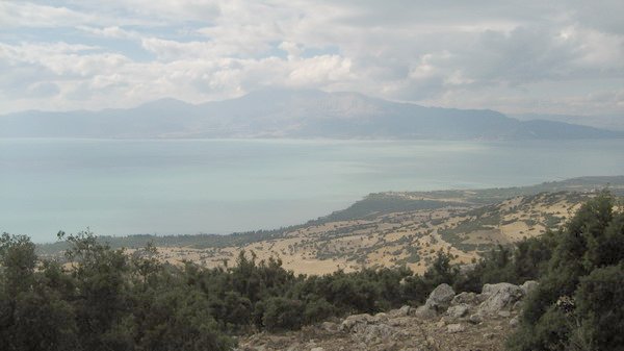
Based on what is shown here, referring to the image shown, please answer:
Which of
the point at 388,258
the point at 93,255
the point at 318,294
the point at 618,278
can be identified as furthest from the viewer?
the point at 388,258

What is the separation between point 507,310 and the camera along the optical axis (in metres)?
11.9

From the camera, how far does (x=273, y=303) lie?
14.4m

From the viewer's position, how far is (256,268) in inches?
798

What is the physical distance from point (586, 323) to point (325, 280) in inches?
441

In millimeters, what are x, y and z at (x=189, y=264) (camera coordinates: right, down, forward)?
(-5384, 3895, 21328)

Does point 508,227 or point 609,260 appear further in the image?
point 508,227

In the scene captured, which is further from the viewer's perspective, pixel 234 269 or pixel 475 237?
pixel 475 237

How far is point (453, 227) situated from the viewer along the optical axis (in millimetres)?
72188

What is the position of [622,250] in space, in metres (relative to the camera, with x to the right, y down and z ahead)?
(4.82, 1.16, 7.52)

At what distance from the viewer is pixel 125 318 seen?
9.94 meters

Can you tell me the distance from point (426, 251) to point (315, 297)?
4232 centimetres

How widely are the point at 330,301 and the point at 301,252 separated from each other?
194 feet

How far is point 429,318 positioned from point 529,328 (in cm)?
506

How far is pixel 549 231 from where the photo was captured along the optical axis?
15.0 m

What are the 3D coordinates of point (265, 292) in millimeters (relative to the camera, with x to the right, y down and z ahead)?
(-1787, 4497, 18688)

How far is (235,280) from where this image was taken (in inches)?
754

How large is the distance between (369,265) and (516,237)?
1604cm

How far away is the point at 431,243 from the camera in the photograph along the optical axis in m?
61.4

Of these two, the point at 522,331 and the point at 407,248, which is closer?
the point at 522,331

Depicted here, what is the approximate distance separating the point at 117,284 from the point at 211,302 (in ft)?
22.6

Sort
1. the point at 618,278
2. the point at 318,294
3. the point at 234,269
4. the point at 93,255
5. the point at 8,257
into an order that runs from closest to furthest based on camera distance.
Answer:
the point at 618,278 → the point at 8,257 → the point at 93,255 → the point at 318,294 → the point at 234,269

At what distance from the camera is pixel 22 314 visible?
8164 mm
